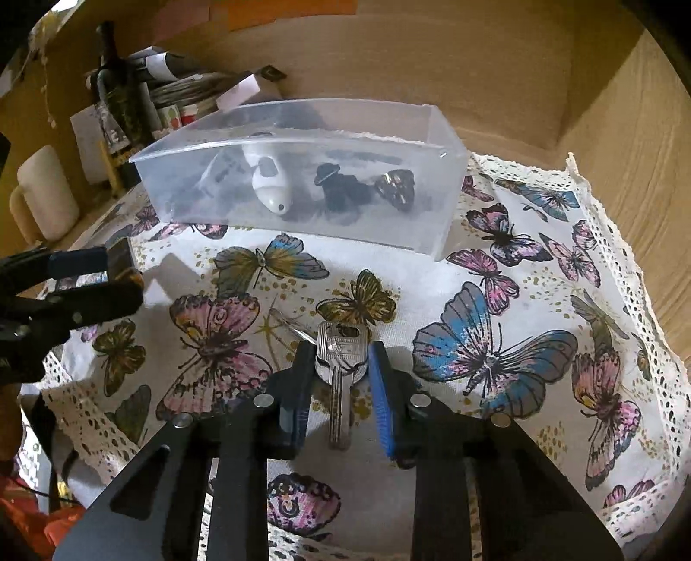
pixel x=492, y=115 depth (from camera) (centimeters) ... 27.4
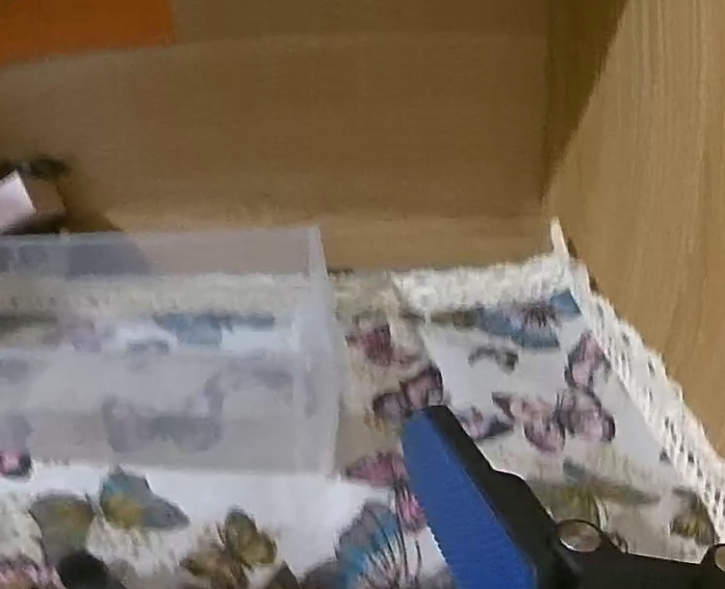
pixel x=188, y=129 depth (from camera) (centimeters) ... 46.6
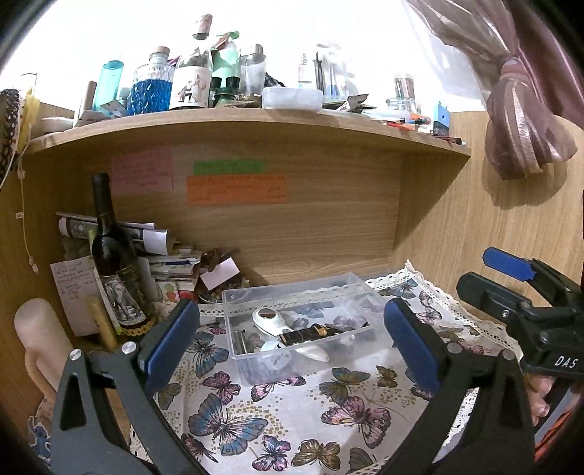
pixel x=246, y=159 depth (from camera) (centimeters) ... 42.1
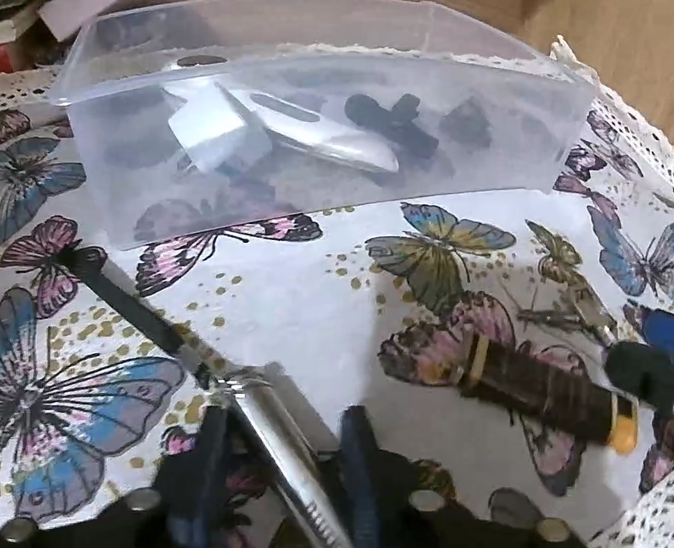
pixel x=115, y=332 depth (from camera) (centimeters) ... 13.3
